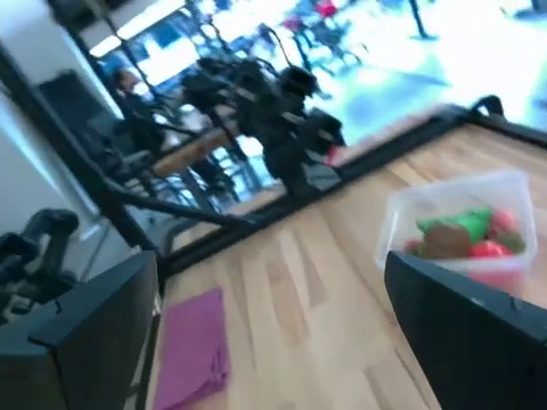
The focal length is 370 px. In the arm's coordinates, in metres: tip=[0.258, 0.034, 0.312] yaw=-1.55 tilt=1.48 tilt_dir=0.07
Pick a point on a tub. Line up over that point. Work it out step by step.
Tub: pixel (463, 231)
Where the gripper would land: below the image
Offset right in the image ≈ 0.133 m
Offset up in the image ≈ 0.282 m
Image right, in the arm's axes = (cos(yaw), sin(yaw)) = (cos(-1.55), sin(-1.55)) = (0.021, -1.000)
Image up, in the arm's axes = (-sin(yaw), cos(yaw)) = (1.000, 0.021)
Move = offset right · image right + offset up · image up = 0.133 · (0.021, -1.000) + 0.282 · (1.000, 0.021) = (0.285, -0.127) m
Target = tip + move = (0.258, 0.034) + (0.285, -0.127) = (0.543, -0.093) m
Length of the move = √(0.285² + (-0.127)²) = 0.312 m
Lined up before moving (within 0.02 m)? 0.312 ≥ 0.02, so no
